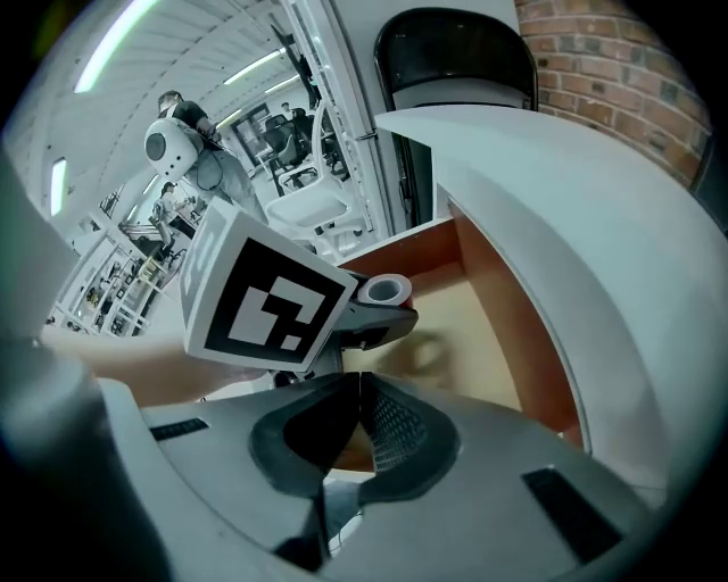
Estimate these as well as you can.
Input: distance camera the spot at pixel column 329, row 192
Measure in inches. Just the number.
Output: 29.2
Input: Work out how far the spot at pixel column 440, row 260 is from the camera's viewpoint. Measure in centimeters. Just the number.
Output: 29.4
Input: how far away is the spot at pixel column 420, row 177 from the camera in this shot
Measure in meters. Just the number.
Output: 0.383
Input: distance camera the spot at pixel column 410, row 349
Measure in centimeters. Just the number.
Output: 25.7
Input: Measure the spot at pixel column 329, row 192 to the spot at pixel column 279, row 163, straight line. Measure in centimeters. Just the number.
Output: 192.8
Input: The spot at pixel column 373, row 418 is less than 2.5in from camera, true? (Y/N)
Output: N
